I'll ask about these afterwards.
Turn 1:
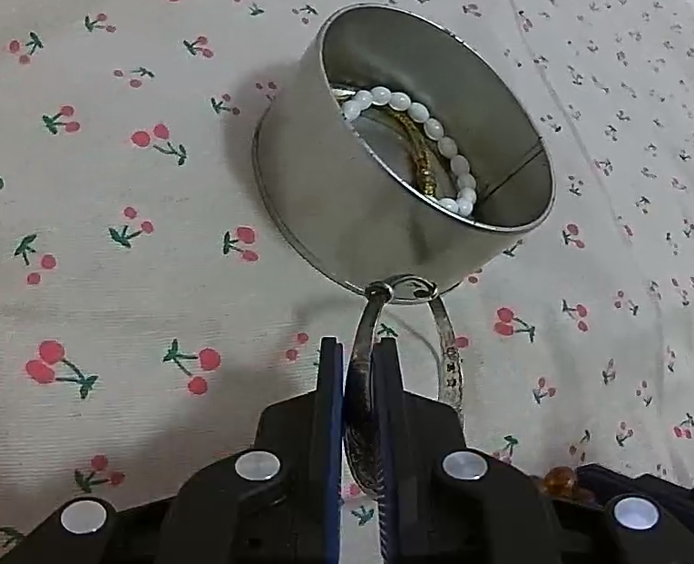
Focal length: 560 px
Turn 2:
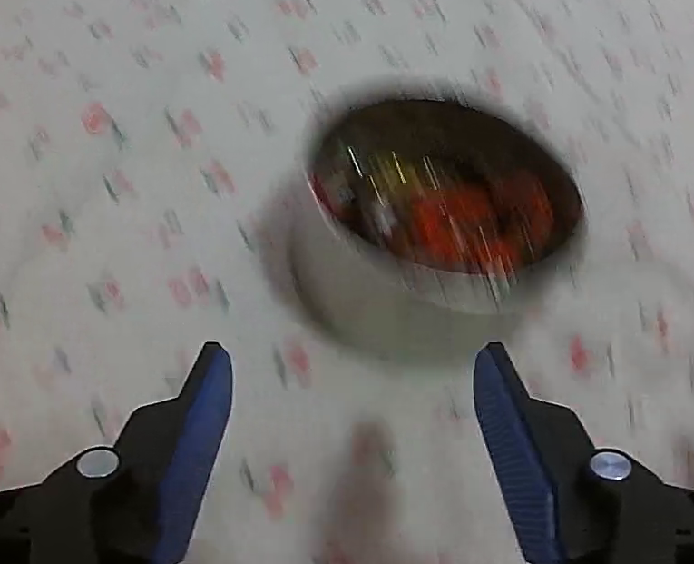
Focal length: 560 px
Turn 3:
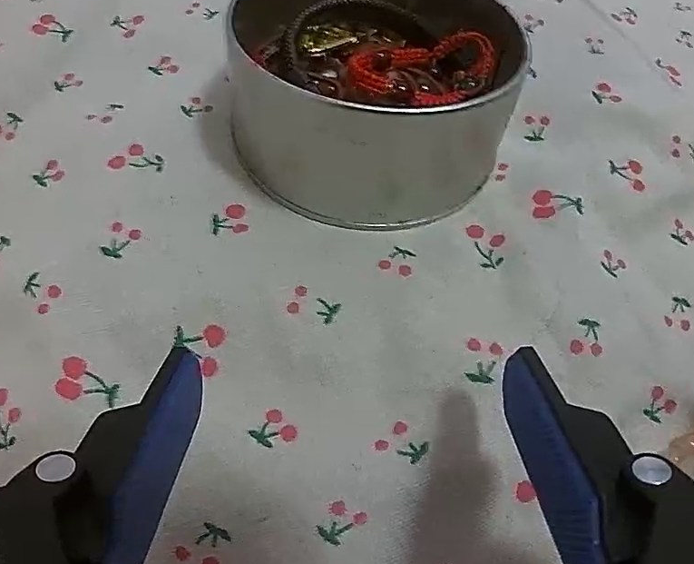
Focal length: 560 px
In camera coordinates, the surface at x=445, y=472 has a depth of 13.6 centimetres.
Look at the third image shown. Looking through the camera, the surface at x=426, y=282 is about 16.2 centimetres away.
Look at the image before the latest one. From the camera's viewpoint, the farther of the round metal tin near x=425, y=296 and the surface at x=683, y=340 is the surface at x=683, y=340.
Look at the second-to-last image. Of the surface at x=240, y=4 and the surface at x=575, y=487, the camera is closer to the surface at x=575, y=487.
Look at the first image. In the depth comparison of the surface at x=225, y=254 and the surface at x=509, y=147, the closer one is the surface at x=225, y=254.
